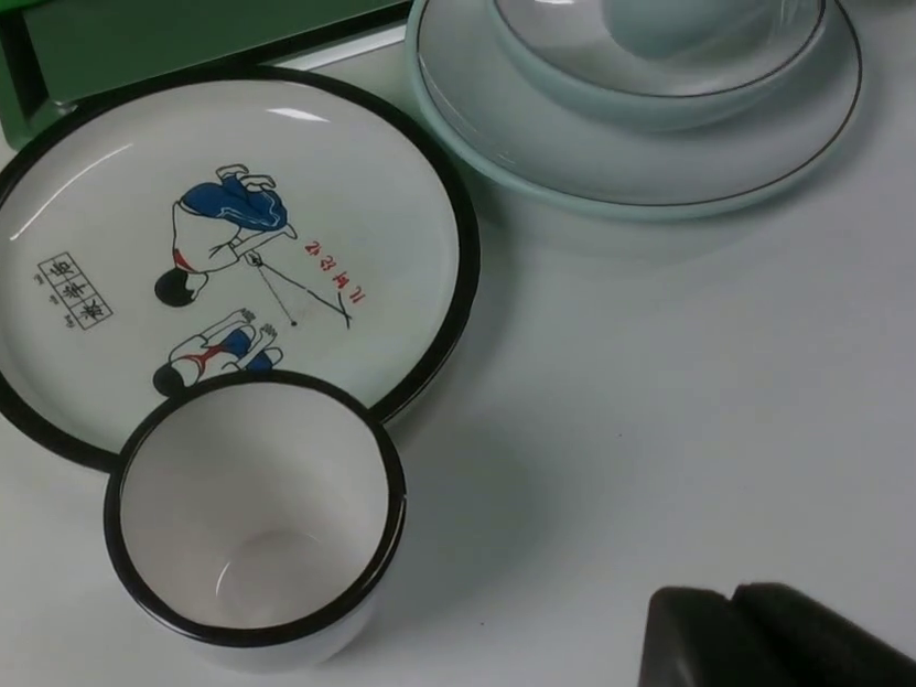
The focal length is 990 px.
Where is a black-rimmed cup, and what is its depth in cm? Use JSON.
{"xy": [256, 489], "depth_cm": 30.1}
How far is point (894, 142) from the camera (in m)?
0.398
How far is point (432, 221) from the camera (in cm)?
37.0
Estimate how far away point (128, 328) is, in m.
0.365
